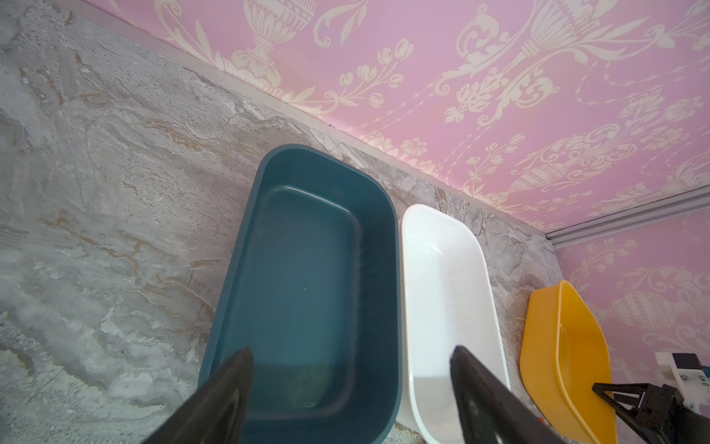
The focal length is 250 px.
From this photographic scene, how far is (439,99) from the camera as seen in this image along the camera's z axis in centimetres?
37.0

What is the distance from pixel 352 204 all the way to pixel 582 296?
746 mm

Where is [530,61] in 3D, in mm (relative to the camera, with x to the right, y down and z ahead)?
(230, -187, 321)

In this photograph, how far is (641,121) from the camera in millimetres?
395

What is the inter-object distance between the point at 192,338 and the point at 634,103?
2.049 feet

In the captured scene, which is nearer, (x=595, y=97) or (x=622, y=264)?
(x=595, y=97)

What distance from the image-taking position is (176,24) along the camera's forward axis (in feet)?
0.967

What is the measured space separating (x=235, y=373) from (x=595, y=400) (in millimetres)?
642

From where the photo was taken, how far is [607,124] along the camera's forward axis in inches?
15.76

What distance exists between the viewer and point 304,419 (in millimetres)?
224

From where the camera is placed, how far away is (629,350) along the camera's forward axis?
0.581 meters

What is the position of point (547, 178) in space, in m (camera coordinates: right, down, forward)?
(0.412, -0.077, 0.524)

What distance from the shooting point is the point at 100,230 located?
0.201 metres

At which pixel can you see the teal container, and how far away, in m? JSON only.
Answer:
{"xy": [307, 269], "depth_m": 0.280}

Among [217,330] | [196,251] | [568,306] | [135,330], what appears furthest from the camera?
[568,306]

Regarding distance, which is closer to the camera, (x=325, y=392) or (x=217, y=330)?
(x=217, y=330)

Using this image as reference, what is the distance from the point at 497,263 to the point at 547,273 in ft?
0.747

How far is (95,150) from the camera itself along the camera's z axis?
218 mm
